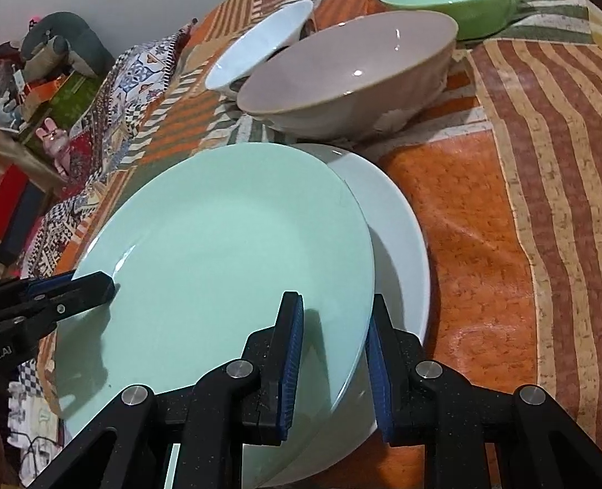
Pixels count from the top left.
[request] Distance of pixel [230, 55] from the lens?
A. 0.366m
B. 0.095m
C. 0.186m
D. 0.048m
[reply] A
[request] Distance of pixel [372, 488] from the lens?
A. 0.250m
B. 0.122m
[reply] B
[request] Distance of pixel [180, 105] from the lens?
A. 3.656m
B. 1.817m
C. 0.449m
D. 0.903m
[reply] C
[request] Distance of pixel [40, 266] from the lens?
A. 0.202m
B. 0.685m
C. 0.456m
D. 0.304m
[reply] B
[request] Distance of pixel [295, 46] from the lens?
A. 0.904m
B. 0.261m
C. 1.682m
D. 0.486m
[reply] B
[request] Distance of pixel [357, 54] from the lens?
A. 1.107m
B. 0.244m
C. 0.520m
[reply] B
